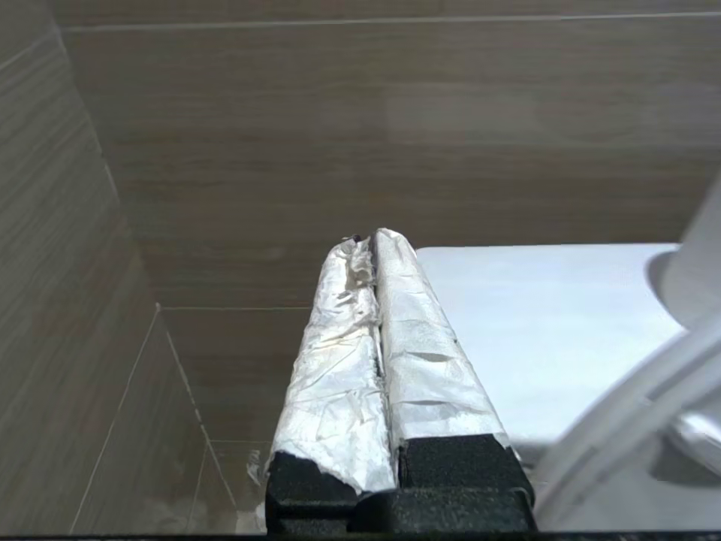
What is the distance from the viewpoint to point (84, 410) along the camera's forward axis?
40.6cm

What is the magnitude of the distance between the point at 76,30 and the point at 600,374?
474mm

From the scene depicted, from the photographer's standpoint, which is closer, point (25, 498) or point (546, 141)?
point (25, 498)

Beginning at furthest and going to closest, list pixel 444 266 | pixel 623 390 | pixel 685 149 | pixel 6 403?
1. pixel 685 149
2. pixel 444 266
3. pixel 6 403
4. pixel 623 390

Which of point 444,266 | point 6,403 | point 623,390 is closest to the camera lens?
point 623,390

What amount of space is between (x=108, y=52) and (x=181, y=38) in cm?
6.4

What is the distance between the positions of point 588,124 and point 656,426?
321mm

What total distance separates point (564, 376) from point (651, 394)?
0.289ft

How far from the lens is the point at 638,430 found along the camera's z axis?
0.233 m

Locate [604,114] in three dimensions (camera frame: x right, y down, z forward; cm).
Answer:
(22.1, -14.2, 45.9)

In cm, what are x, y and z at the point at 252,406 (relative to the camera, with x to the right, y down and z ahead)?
(-16.4, 20.6, 72.1)

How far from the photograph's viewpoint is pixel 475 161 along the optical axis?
0.481 metres

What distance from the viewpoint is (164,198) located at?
0.487 meters

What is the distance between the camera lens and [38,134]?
0.348 m

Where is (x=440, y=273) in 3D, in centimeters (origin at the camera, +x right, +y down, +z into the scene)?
(6.3, 0.3, 39.4)

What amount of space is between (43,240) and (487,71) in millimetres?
390

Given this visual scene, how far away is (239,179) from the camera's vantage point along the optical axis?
478 mm

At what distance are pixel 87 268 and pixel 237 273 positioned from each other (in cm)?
17.3

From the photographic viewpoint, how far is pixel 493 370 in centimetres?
31.5

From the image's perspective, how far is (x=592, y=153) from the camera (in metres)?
0.480

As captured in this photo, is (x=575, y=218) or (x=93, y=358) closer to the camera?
(x=93, y=358)

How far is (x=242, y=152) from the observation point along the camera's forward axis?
0.462 metres

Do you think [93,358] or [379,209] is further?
[379,209]
